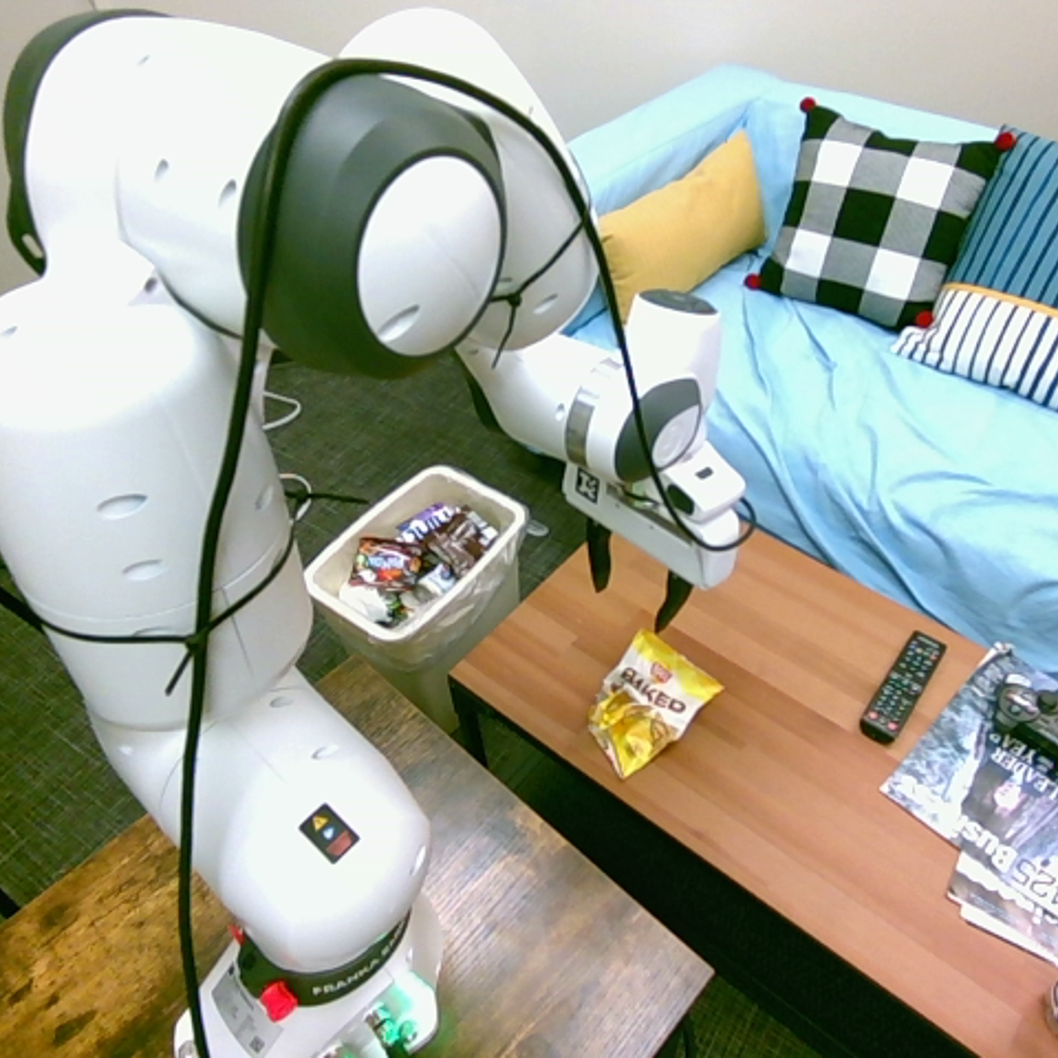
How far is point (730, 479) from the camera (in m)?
0.784
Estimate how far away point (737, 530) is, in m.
0.797
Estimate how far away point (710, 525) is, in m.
0.774
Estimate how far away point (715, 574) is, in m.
0.797
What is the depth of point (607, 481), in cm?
85.8
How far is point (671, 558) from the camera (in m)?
0.828
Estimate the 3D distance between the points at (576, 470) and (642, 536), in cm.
10.0
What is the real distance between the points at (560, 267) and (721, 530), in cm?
37.7
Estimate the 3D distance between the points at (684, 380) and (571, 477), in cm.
22.9
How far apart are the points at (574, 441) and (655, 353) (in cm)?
9.4
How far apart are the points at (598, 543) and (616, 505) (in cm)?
7.0
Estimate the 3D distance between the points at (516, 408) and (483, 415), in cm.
3.9
